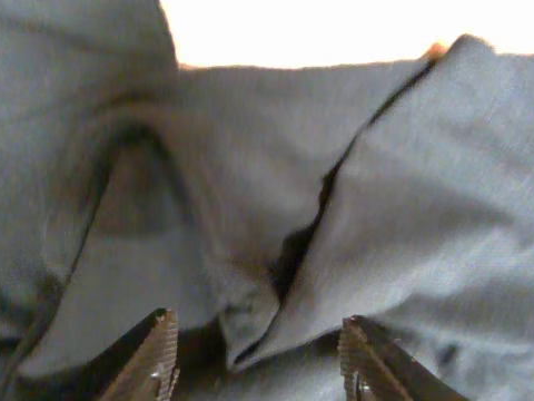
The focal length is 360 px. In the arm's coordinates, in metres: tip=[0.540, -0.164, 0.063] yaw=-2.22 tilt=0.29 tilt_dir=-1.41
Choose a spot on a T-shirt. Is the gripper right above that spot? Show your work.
T-shirt: at (462, 223)
Going straight down, the gripper lands at: (229, 244)
Gap right in the image ≈ 0.111 m
Gap up in the image ≈ 0.004 m
Image right, in the arm's axes = (cos(yaw), sin(yaw)) = (cos(-2.22), sin(-2.22)) = (-0.605, -0.797)
Image up, in the arm's axes = (-sin(yaw), cos(yaw)) = (0.797, -0.605)
Move = gap right · image right + gap up · image up = 0.111 · (-0.605, -0.797) + 0.004 · (0.797, -0.605) = (-0.064, -0.091) m
New position = tip + move = (0.540, -0.164) + (-0.064, -0.091) = (0.476, -0.255) m
Length of the move = √((-0.064)² + (-0.091)²) = 0.111 m
Lined up (within 0.02 m)? 0.111 ≥ 0.02, so no
